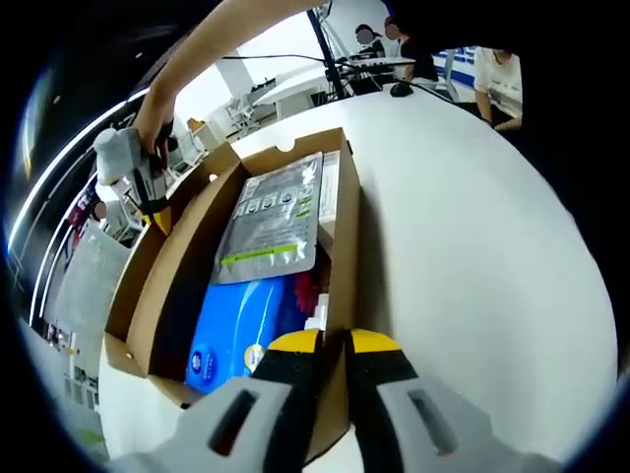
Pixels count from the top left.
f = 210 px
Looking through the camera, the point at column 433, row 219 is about 21.9 cm away.
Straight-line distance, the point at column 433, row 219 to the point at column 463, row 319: 12.0 cm.
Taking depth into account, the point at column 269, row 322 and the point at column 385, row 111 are 55.1 cm apart.
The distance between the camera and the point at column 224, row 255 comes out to 19.4 cm.
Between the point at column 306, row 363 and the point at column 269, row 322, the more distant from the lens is the point at column 269, row 322.
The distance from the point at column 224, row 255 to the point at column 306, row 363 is 15.6 cm.
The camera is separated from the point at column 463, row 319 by 14.4 cm.
